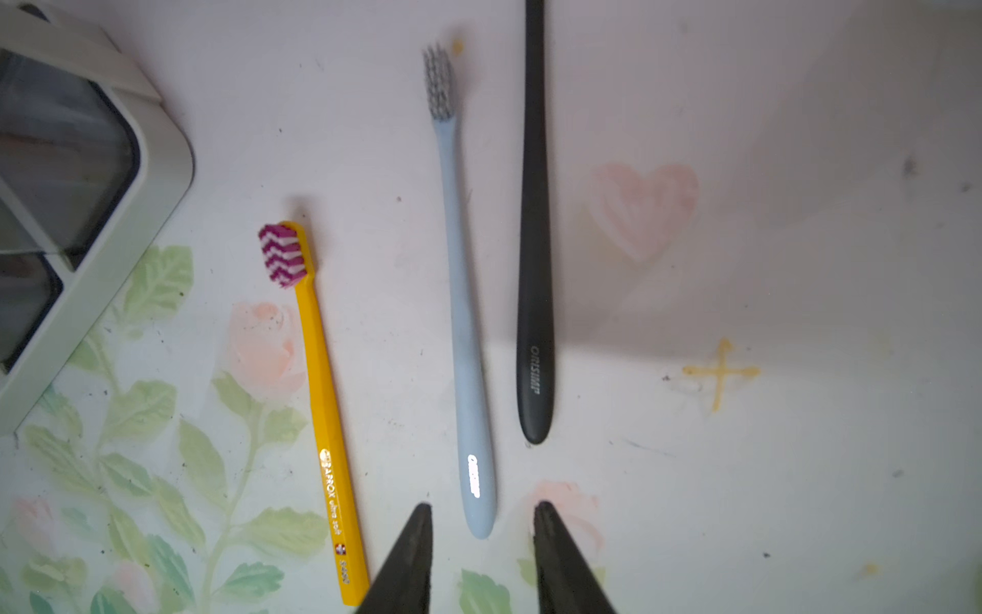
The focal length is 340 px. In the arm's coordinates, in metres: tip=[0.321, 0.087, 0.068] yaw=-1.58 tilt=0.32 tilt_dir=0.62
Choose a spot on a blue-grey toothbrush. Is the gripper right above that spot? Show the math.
Blue-grey toothbrush: at (475, 461)
Spot straight below the gripper: (510, 415)
Gap right in the image ≈ -0.015 m
Gap up in the image ≈ -0.020 m
Image right, in the arm's axes = (cos(yaw), sin(yaw)) = (cos(-1.58), sin(-1.58)) = (-0.009, -1.000)
Image up, in the arm's axes = (-sin(yaw), cos(yaw)) = (1.000, -0.009)
Move = gap right × image right + gap up × image up = -0.015 × (-0.009, -1.000) + (-0.020) × (1.000, -0.009) = (-0.020, 0.015) m
New position = tip + move = (0.321, 0.087) + (-0.020, 0.015) = (0.301, 0.102) m
Distance to move = √((-0.020)² + 0.015²) = 0.025 m
Lined up (within 0.02 m)? 0.025 ≥ 0.02, so no
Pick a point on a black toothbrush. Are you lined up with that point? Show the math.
Black toothbrush: at (537, 337)
Spot straight below the gripper: (510, 415)
Gap right in the image ≈ 0.011 m
Gap up in the image ≈ 0.035 m
Image right, in the arm's axes = (cos(yaw), sin(yaw)) = (cos(-1.58), sin(-1.58)) = (-0.009, -1.000)
Image up, in the arm's axes = (-sin(yaw), cos(yaw)) = (1.000, -0.009)
Move = gap right × image right + gap up × image up = 0.011 × (-0.009, -1.000) + 0.035 × (1.000, -0.009) = (0.035, -0.011) m
New position = tip + move = (0.321, 0.087) + (0.035, -0.011) = (0.356, 0.076) m
Distance to move = √(0.035² + (-0.011)²) = 0.037 m
Lined up (within 0.02 m)? 0.037 ≥ 0.02, so no
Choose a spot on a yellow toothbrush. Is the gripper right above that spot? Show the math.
Yellow toothbrush: at (281, 237)
Spot straight below the gripper: (510, 415)
Gap right in the image ≈ -0.090 m
Gap up in the image ≈ 0.071 m
Image right, in the arm's axes = (cos(yaw), sin(yaw)) = (cos(-1.58), sin(-1.58)) = (-0.009, -1.000)
Image up, in the arm's axes = (-sin(yaw), cos(yaw)) = (1.000, -0.009)
Move = gap right × image right + gap up × image up = -0.090 × (-0.009, -1.000) + 0.071 × (1.000, -0.009) = (0.072, 0.089) m
New position = tip + move = (0.321, 0.087) + (0.072, 0.089) = (0.393, 0.176) m
Distance to move = √(0.072² + 0.089²) = 0.114 m
Lined up (within 0.02 m)? 0.114 ≥ 0.02, so no
